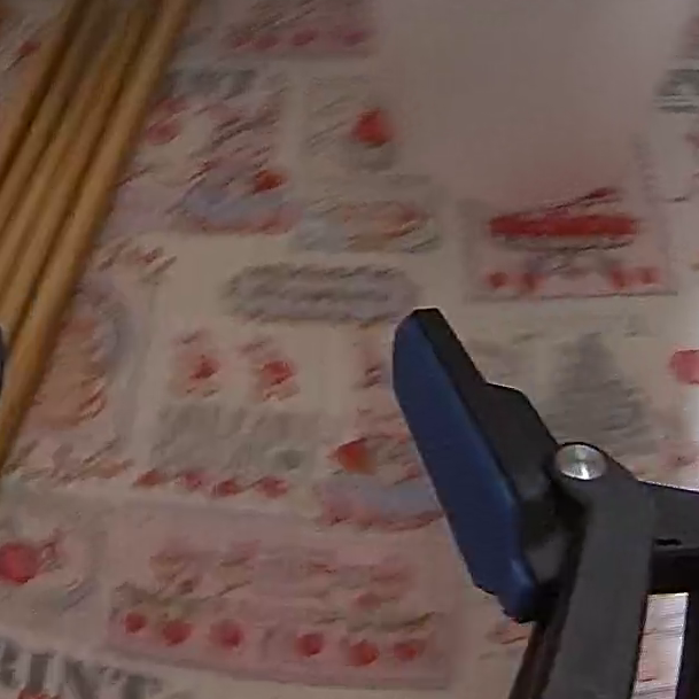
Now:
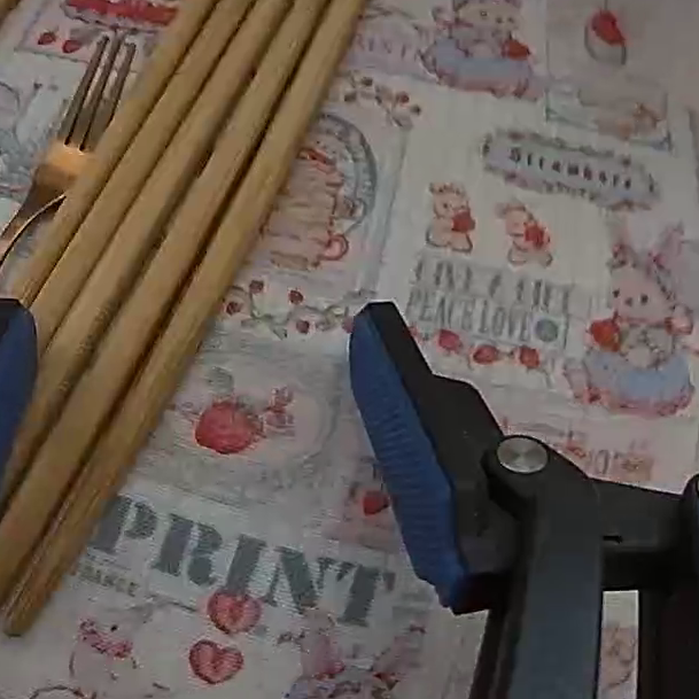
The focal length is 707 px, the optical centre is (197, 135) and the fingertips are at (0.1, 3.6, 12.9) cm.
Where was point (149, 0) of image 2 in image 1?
out of view
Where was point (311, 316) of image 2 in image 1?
[74, 468]
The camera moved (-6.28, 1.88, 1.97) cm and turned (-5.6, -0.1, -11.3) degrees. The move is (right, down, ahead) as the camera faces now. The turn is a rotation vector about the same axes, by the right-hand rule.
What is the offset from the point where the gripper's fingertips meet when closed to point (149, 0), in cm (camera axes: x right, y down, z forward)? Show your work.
In image 1: out of view, so can't triangulate
Estimated depth ~ 18.4 cm
Right of the camera = (x - centre x) * depth / focal length = (149 - 197) * 18.4 / 707 = -1.2 cm
Down from the camera = (y - centre y) * depth / focal length = (0 - 135) * 18.4 / 707 = -3.5 cm
Offset = (right, down, depth) - fingertips = (-1.2, -3.5, 18.4) - (0.1, 3.6, 12.9) = (-1.3, -7.1, 5.5) cm
If I closed now, would that point be between the fingertips? no
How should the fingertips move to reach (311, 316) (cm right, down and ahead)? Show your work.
In image 1: (74, 468)
Lens distortion: too large to triangulate
Estimated depth ~ 13.3 cm
Right of the camera = (x - centre x) * depth / focal length = (311 - 197) * 13.3 / 707 = 2.1 cm
Down from the camera = (y - centre y) * depth / focal length = (316 - 135) * 13.3 / 707 = 3.4 cm
Offset = (right, down, depth) - fingertips = (2.1, 3.4, 13.3) - (0.1, 3.6, 12.9) = (2.0, -0.2, 0.4) cm
If I closed now, would that point be between the fingertips? maybe
